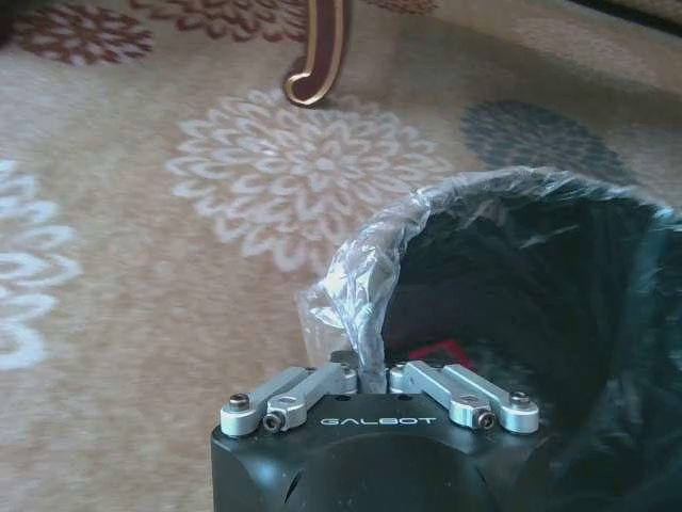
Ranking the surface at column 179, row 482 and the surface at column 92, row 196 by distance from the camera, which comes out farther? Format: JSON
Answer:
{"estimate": "surface at column 92, row 196"}
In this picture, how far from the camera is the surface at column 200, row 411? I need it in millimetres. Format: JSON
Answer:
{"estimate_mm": 395}
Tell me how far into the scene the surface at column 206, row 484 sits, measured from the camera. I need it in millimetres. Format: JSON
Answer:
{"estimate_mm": 360}
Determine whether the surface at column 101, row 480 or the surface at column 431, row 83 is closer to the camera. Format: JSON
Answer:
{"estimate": "surface at column 101, row 480"}
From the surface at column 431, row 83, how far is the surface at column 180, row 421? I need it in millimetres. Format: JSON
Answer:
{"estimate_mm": 820}
